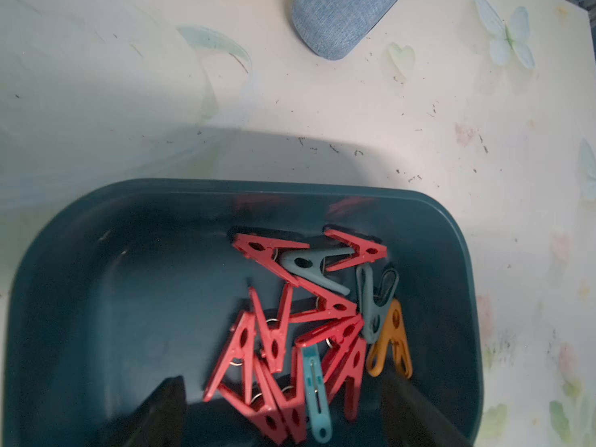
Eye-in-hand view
1. Sweeping your gaze from the left side of the picture, which of the red clothespin @ (369, 251) or the end red clip @ (256, 248) would you notice earlier? Return JSON.
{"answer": "the end red clip"}
2. Suppose someone rolled the red clothespin @ (369, 251) directly at the end red clip @ (256, 248). Would it head toward the right or left of the photo? Return JSON.
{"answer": "left"}
